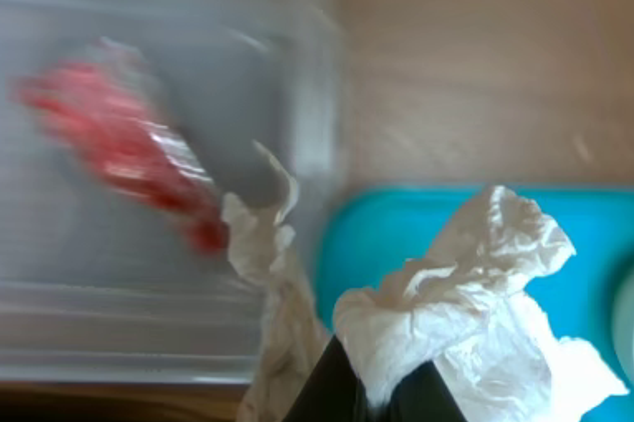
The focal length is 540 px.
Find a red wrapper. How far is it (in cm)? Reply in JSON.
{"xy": [120, 149], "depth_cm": 29.7}
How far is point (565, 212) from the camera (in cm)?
33.8
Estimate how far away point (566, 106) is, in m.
0.343
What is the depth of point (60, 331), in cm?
30.7
